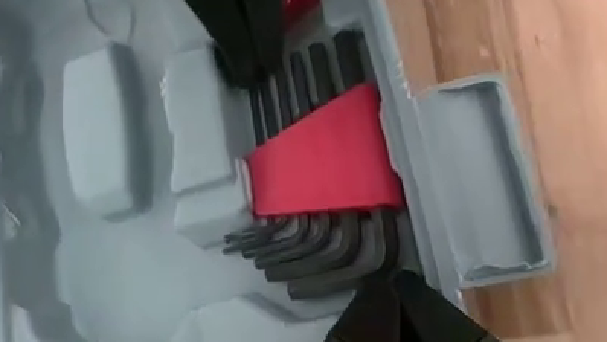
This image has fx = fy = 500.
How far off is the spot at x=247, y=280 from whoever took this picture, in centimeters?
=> 11.9
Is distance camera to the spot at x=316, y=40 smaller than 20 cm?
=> yes
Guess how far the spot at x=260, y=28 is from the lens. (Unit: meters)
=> 0.120
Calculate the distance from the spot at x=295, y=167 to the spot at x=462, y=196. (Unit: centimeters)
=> 3.7
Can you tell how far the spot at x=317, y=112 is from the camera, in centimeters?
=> 11.1
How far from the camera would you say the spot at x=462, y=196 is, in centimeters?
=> 10.2
